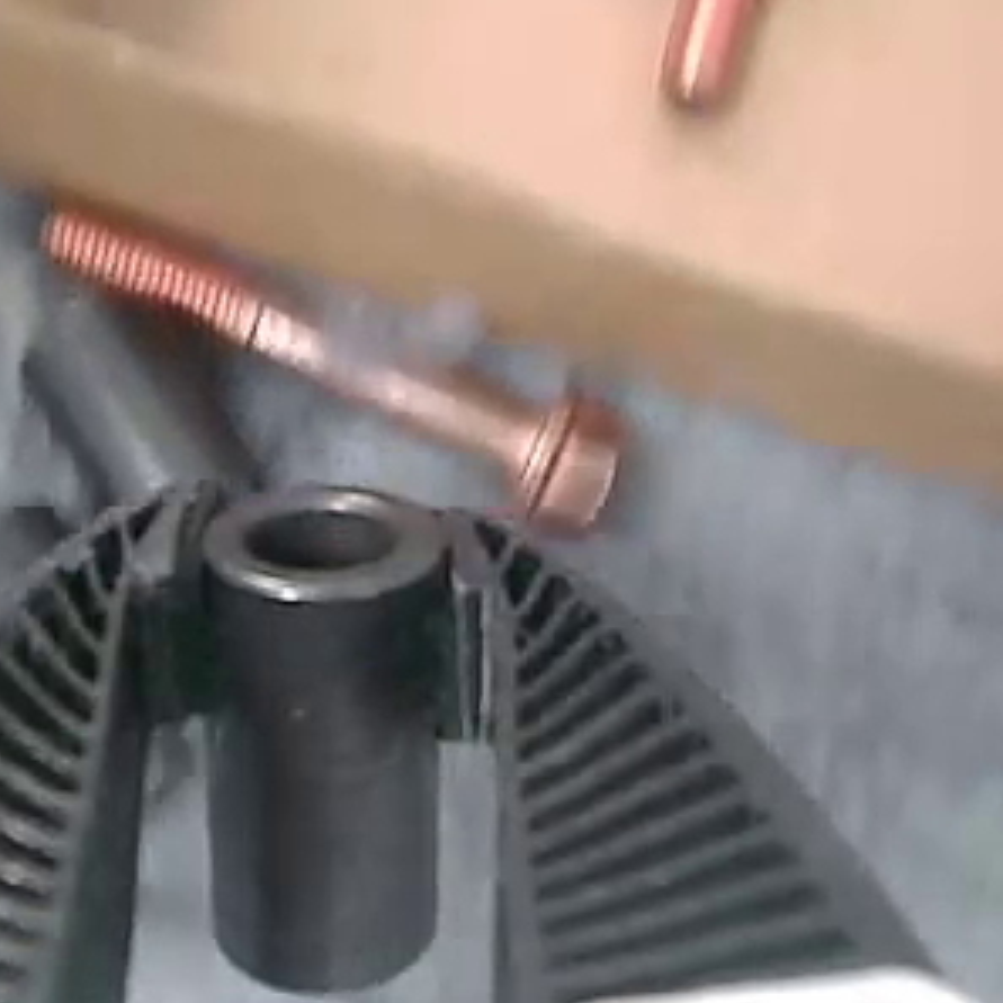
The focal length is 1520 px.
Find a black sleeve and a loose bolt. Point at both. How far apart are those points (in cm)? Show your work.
Black sleeve: pixel (312, 781), depth ≈ 11.6 cm
Loose bolt: pixel (329, 366), depth ≈ 18.1 cm
Difference in the image plane ≈ 2.9 cm
Depth difference = 18.1 − 11.6 = 6.5 cm
Straight-line distance = √(difference in the image plane² + depth difference²) = √(2.9² + 6.5²) = 7.1 cm
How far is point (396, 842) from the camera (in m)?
0.121
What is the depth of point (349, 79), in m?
0.207
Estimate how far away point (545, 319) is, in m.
0.182
